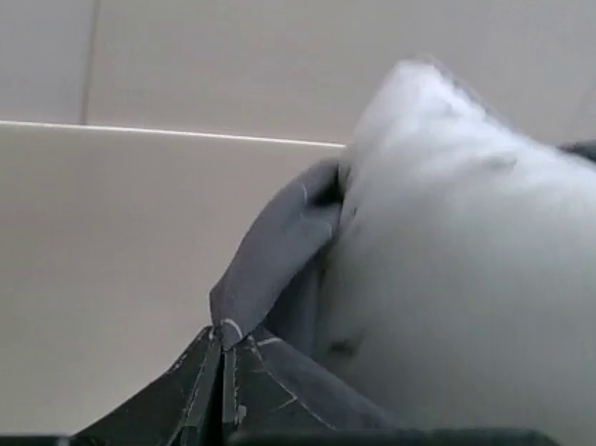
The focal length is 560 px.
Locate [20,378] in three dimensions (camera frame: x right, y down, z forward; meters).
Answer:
(-0.298, 0.166, 0.559)

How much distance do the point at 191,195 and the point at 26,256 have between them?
0.615ft

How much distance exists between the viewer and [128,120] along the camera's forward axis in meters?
0.544

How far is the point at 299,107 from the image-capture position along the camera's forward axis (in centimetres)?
68.6

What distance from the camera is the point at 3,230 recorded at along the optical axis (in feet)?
1.577

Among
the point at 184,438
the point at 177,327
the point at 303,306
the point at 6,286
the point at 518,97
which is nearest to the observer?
the point at 184,438

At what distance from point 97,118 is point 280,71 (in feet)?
0.730

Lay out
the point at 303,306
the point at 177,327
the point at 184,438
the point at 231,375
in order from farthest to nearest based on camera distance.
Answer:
the point at 177,327, the point at 303,306, the point at 231,375, the point at 184,438

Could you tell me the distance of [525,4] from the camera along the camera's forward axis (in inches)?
35.68

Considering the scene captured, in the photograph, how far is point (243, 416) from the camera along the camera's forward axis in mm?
82

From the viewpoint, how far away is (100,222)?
1.794ft

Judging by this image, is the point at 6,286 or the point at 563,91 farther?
the point at 563,91

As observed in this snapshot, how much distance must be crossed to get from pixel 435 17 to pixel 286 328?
0.720 meters

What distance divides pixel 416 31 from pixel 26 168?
0.529 meters

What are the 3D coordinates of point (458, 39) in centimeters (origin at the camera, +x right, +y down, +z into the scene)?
(22.5, -25.8, 83.7)

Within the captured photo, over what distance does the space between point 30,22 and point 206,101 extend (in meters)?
0.195

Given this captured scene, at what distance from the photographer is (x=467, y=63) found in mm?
873

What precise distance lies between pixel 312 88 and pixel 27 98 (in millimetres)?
335

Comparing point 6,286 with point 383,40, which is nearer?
point 6,286

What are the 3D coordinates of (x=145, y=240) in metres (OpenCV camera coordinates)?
(-0.166, 0.019, 0.595)

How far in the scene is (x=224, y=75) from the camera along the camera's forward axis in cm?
59.8

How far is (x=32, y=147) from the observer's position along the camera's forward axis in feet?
1.559

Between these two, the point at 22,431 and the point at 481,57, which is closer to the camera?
the point at 22,431
